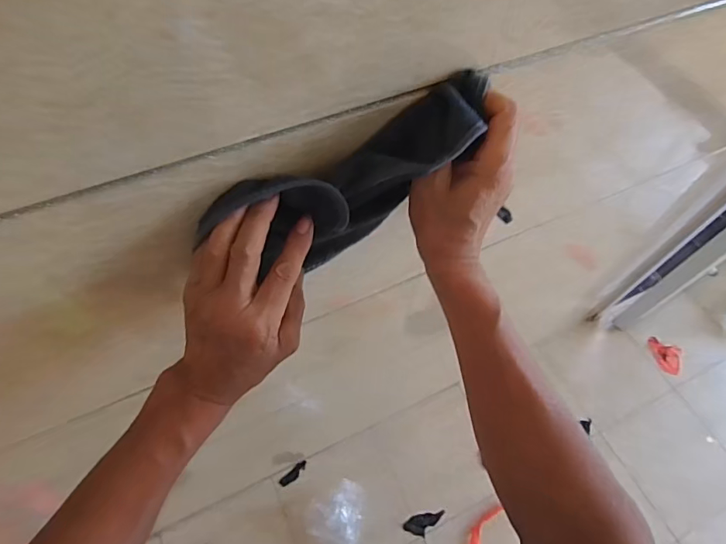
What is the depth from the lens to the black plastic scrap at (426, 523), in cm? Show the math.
Edges: (414, 536), (442, 509)
True span across the line of sight: about 9.7 cm
Apparent span = sqrt((442 - 414)^2 + (536 - 509)^2) = 39 px
Focal length: about 470 px
Depth = focal length * true span / apparent span = 470 * 9.7 / 39 = 116.9 cm
